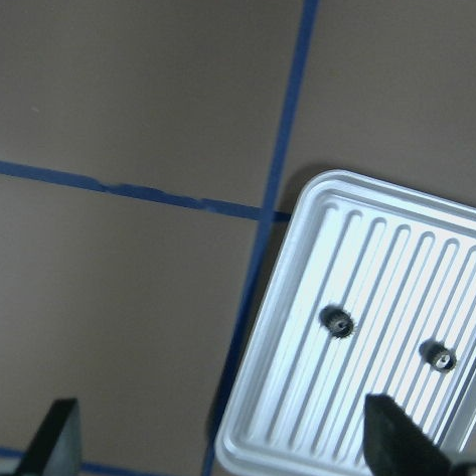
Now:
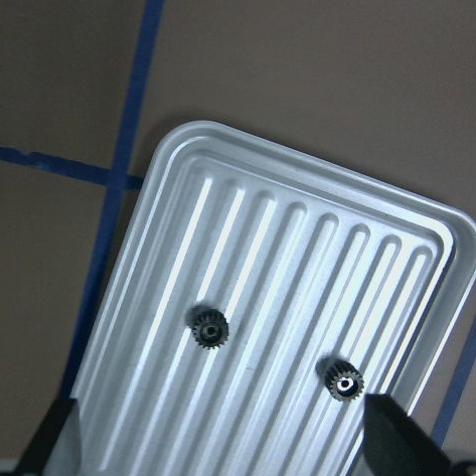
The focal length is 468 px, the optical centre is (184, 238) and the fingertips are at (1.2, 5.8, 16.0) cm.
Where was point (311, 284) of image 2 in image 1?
[414, 286]
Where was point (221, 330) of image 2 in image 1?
[349, 324]
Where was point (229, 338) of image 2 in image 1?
[353, 330]
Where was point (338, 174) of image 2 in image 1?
[436, 202]
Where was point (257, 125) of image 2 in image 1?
[374, 168]
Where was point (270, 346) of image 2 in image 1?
[383, 335]
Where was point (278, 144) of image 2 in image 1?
[392, 183]
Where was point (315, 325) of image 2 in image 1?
[417, 317]
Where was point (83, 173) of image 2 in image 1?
[240, 212]
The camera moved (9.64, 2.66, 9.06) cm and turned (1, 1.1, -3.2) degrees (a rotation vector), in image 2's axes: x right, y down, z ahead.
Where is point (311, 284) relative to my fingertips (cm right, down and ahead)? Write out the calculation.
In image 1: (414, 286)
Lens distortion: small
Corrected for the turn = (414, 286) rotated by (-1, -1.1, 3.2) degrees = (400, 306)
Parallax in x = 400 − 311 = 89 px
Pixels from centre = 400 − 184 = 216 px
Depth = (focal length × move right − pixels from centre × move ahead) ÷ parallax = (468 × 9.64 − 216 × 9.06) ÷ 89 = (4511.52 − 1956.96) ÷ 89 = 2554.56 ÷ 89 = 28.7 cm
Right of the camera = (x − centre x) × depth ÷ focal length = (311 − 184) × 28.7 ÷ 468 = 7.8 cm
Down from the camera = (y − centre y) × depth ÷ focal length = (284 − 238) × 28.7 ÷ 468 = 2.8 cm
Offset = (right, down, depth) − fingertips = (7.8, 2.8, 28.7) − (1.2, 5.8, 16.0) = (6.6, -3.0, 12.7) cm
Would the fingertips close on that exact spot? no
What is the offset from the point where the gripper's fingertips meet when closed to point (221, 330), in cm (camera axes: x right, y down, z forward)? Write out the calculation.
In image 1: (349, 324)
Lens distortion: small
Corrected for the turn = (349, 324) rotated by (-1, -1.1, 3.2) degrees = (334, 341)
Parallax in x = 334 − 221 = 113 px
Pixels from centre = 334 − 184 = 150 px
Depth = (focal length × move right − pixels from centre × move ahead) ÷ parallax = (468 × 9.64 − 150 × 9.06) ÷ 113 = (4511.52 − 1359) ÷ 113 = 3152.52 ÷ 113 = 27.9 cm
Right of the camera = (x − centre x) × depth ÷ focal length = (221 − 184) × 27.9 ÷ 468 = 2.2 cm
Down from the camera = (y − centre y) × depth ÷ focal length = (330 − 238) × 27.9 ÷ 468 = 5.5 cm
Offset = (right, down, depth) − fingertips = (2.2, 5.5, 27.9) − (1.2, 5.8, 16.0) = (1.0, -0.3, 11.9) cm
Would the fingertips close on that exact spot? no
